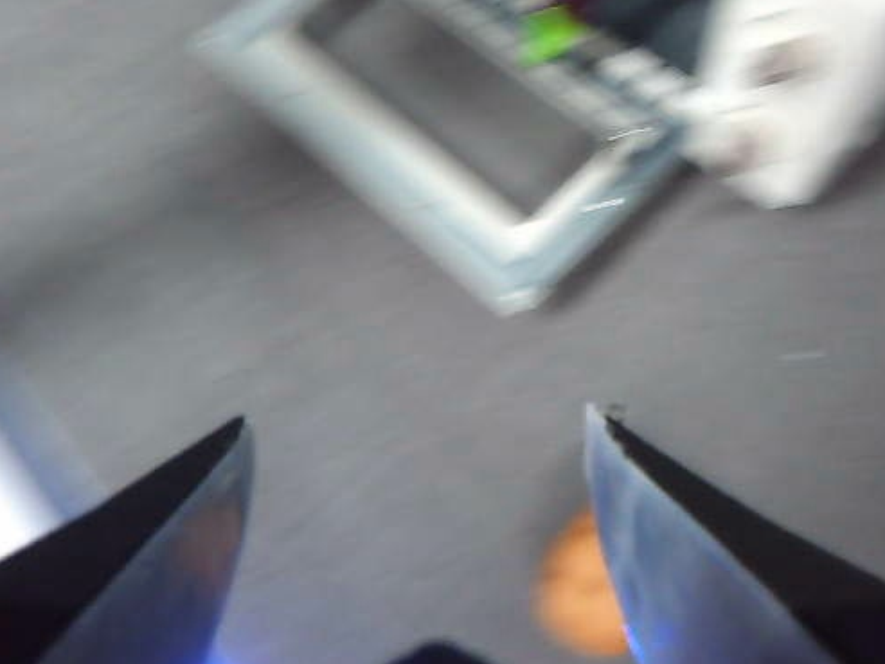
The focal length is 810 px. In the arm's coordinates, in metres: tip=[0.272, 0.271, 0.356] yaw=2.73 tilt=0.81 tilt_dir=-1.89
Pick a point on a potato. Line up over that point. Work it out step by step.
Potato: pixel (581, 591)
Going straight down, the gripper lands at: (483, 589)
Error right in the picture ~ 0.048 m
Error up in the picture ~ -0.004 m
Picture right, in the arm's axes = (cos(yaw), sin(yaw)) = (cos(2.73), sin(2.73)) = (-0.916, 0.400)
Picture up, in the arm's axes = (-sin(yaw), cos(yaw)) = (-0.400, -0.916)
Move = error right * picture right + error up * picture up = 0.048 * (-0.916, 0.400) + (-0.004) * (-0.400, -0.916) = (-0.042, 0.023) m
Target = tip + move = (0.272, 0.271) + (-0.042, 0.023) = (0.230, 0.294) m
Distance to move = sqrt((-0.042)**2 + 0.023**2) = 0.048 m
Lined up before the move (within 0.02 m)? 0.048 >= 0.02, so no
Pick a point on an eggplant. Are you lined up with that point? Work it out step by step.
Eggplant: pixel (556, 31)
Going straight down, the gripper lands at: (483, 589)
Error right in the picture ~ 0.055 m
Error up in the picture ~ 0.323 m
Picture right, in the arm's axes = (cos(yaw), sin(yaw)) = (cos(2.73), sin(2.73)) = (-0.916, 0.400)
Picture up, in the arm's axes = (-sin(yaw), cos(yaw)) = (-0.400, -0.916)
Move = error right * picture right + error up * picture up = 0.055 * (-0.916, 0.400) + 0.323 * (-0.400, -0.916) = (-0.180, -0.274) m
Target = tip + move = (0.272, 0.271) + (-0.180, -0.274) = (0.092, -0.003) m
Distance to move = sqrt((-0.180)**2 + (-0.274)**2) = 0.328 m
Lined up (within 0.02 m)? 0.328 >= 0.02, so no
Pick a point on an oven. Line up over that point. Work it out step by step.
Oven: pixel (776, 13)
Going straight down, the gripper lands at: (483, 589)
Error right in the picture ~ 0.138 m
Error up in the picture ~ 0.224 m
Picture right, in the arm's axes = (cos(yaw), sin(yaw)) = (cos(2.73), sin(2.73)) = (-0.916, 0.400)
Picture up, in the arm's axes = (-sin(yaw), cos(yaw)) = (-0.400, -0.916)
Move = error right * picture right + error up * picture up = 0.138 * (-0.916, 0.400) + 0.224 * (-0.400, -0.916) = (-0.216, -0.150) m
Target = tip + move = (0.272, 0.271) + (-0.216, -0.150) = (0.056, 0.121) m
Distance to move = sqrt((-0.216)**2 + (-0.150)**2) = 0.263 m
Lined up before the move (within 0.02 m)? 0.263 >= 0.02, so no
